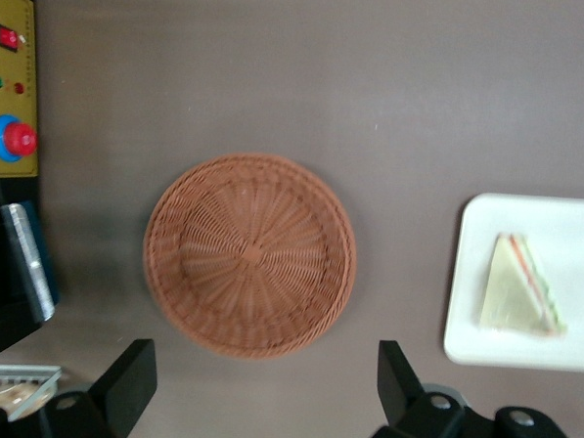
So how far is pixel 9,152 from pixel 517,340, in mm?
775 mm
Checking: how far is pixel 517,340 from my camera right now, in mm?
588 mm
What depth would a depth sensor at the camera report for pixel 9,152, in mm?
485 mm
